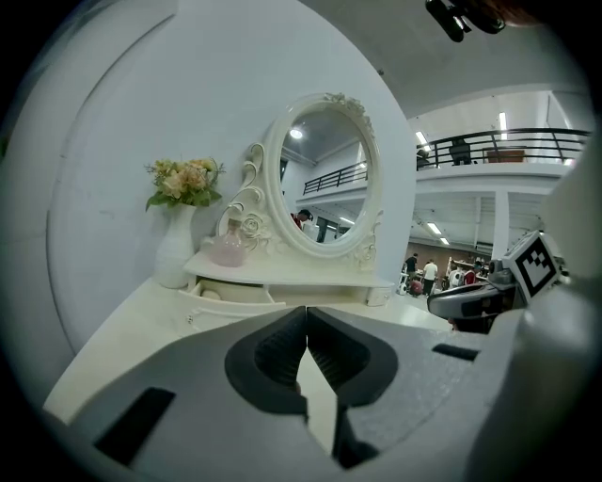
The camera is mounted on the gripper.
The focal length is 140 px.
Input: Measure how far point (337,355) and point (396,119) are from each other. Measure in centimeters. Roughly is fine.
Output: 130 cm.
Input: Measure how far point (391,250) and point (396,204) are from each other. Measure in centimeters. Roughly is fine.
Output: 28 cm.
Input: Measure how far point (430,224) and point (283,260) are from each other. Measure in centimeters. Roughly is fine.
Output: 558 cm.
Input: How do point (396,119) and point (374,233) compare, which is closer to the camera?
Output: Point (374,233).
Input: What's the z-distance of point (337,355) from the camera (centimeters)? Roughly is fine.
Output: 7 cm.
Input: What's the depth to point (283,260) (centimeters)? Roughly is fine.
Output: 43 cm.
Input: distance camera point (430,224)
Measure in centimeters. Roughly is fine.
Output: 386 cm.
